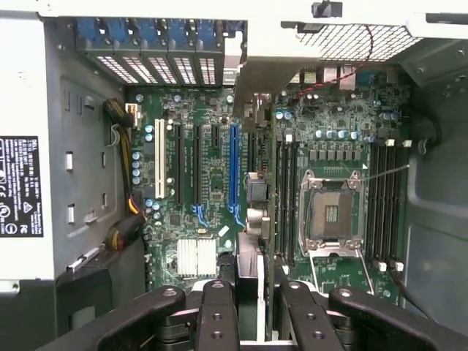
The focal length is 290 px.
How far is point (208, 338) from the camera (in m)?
0.073
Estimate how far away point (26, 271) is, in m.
0.184
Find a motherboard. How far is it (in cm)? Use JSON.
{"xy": [200, 164], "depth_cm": 32.4}
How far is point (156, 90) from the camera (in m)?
0.319
